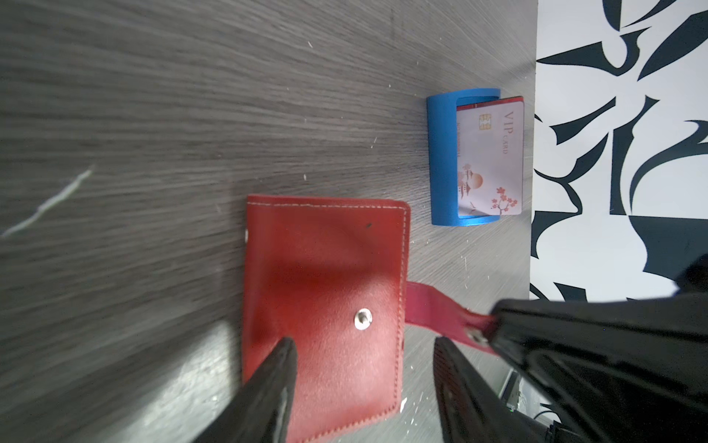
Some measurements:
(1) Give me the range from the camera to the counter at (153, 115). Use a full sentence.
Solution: The camera is separated from the counter at (153, 115) by 82 mm.
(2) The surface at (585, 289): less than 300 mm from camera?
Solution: No
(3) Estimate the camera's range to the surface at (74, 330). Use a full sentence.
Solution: The surface at (74, 330) lies at roughly 72 mm from the camera.
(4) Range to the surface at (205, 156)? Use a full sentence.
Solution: The camera is separated from the surface at (205, 156) by 93 mm.
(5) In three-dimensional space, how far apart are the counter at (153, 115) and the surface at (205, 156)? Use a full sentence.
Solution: The counter at (153, 115) and the surface at (205, 156) sit about 19 mm from each other.
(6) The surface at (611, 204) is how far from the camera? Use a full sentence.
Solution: The distance from the camera to the surface at (611, 204) comes out to 524 mm.
